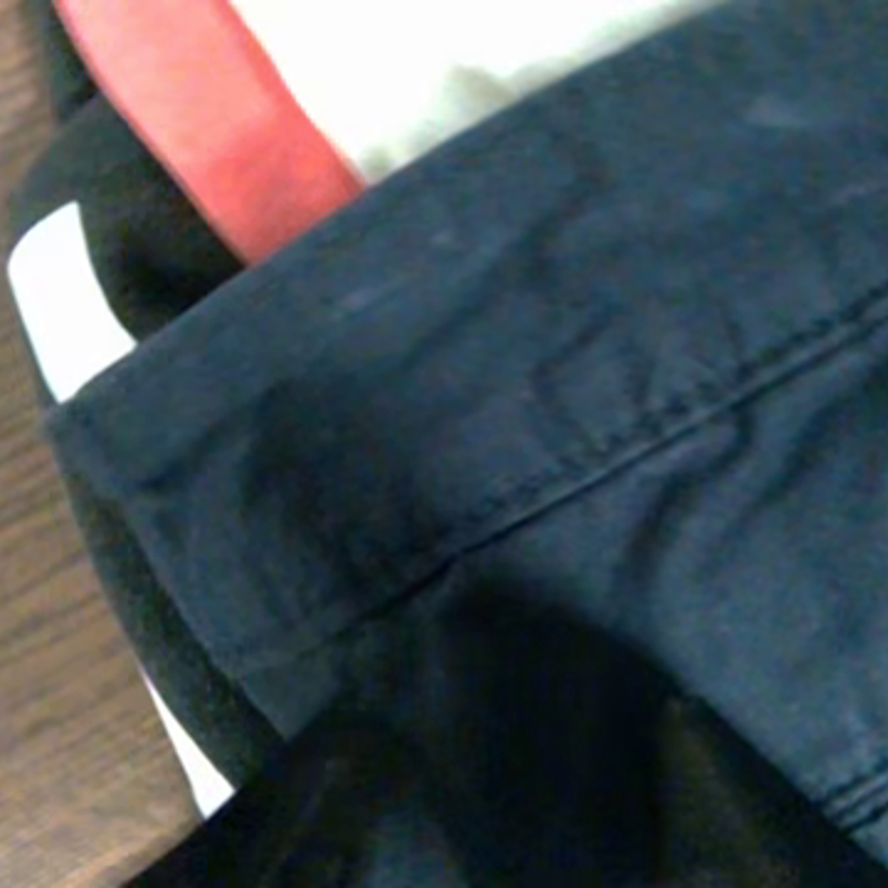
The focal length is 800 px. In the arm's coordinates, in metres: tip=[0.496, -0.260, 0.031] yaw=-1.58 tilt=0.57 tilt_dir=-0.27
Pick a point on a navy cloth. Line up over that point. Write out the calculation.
Navy cloth: at (783, 371)
Spot straight below the gripper: (514, 735)
Offset right in the image ≈ 0.030 m
Offset up in the image ≈ 0.042 m
Image right, in the arm's axes = (cos(yaw), sin(yaw)) = (cos(-1.58), sin(-1.58)) = (-0.009, -1.000)
Image up, in the arm's axes = (-sin(yaw), cos(yaw)) = (1.000, -0.009)
Move = offset right * image right + offset up * image up = 0.030 * (-0.009, -1.000) + 0.042 * (1.000, -0.009) = (0.042, -0.030) m
Goal = tip + move = (0.496, -0.260) + (0.042, -0.030) = (0.538, -0.290) m
Distance to move = sqrt(0.042^2 + (-0.030)^2) = 0.052 m
Already lined up (within 0.02 m)? 0.052 >= 0.02, so no
